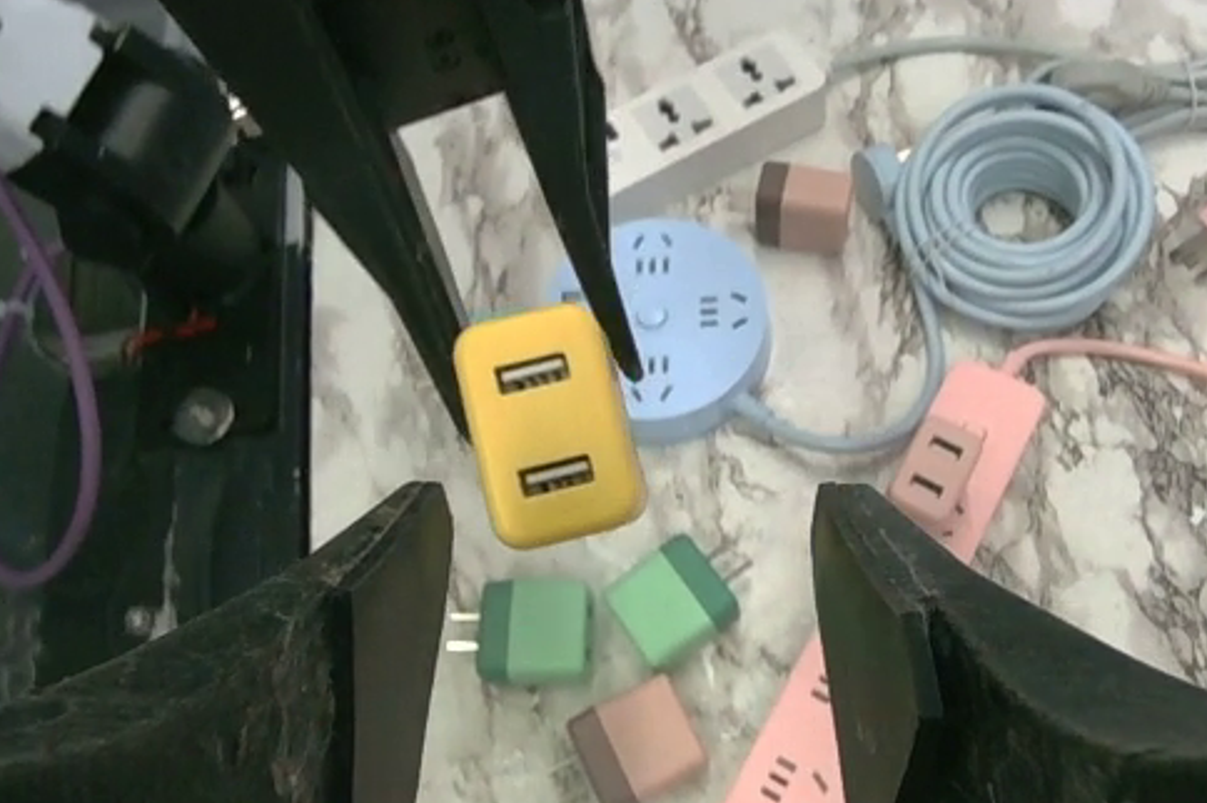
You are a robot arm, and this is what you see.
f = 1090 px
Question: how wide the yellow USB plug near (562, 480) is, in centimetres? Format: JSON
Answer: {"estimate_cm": 2.6}

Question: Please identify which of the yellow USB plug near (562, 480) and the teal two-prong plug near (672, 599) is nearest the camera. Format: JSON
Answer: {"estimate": "yellow USB plug"}

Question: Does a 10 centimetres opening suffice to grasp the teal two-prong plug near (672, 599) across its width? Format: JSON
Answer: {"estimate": true}

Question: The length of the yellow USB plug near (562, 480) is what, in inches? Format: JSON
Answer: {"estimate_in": 1.5}

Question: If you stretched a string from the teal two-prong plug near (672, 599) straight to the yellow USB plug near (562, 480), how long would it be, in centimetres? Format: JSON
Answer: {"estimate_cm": 27.9}

